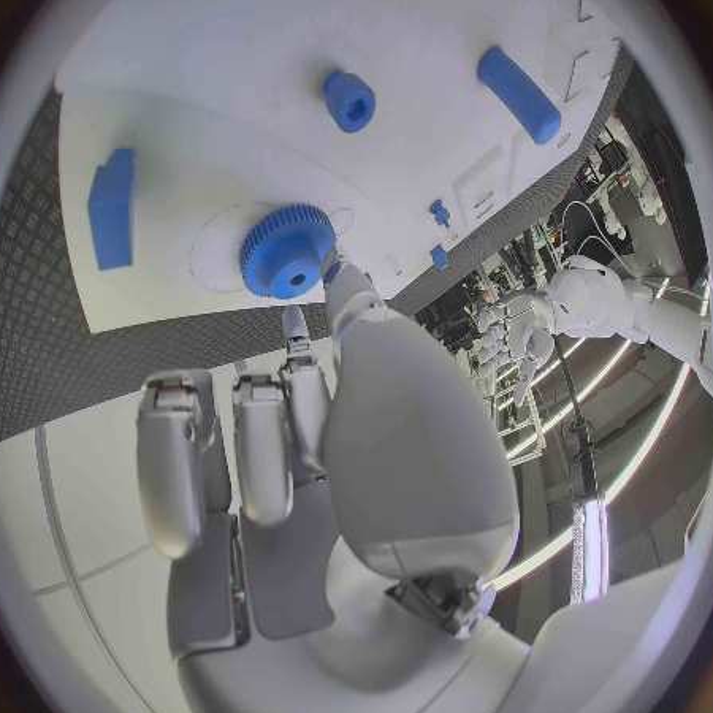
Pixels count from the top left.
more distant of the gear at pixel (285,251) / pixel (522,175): Pixel (522,175)
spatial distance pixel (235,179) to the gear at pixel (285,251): 1.7 in
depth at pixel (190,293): 4.3 in
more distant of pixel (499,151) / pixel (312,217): Pixel (499,151)
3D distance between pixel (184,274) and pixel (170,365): 4.5 in
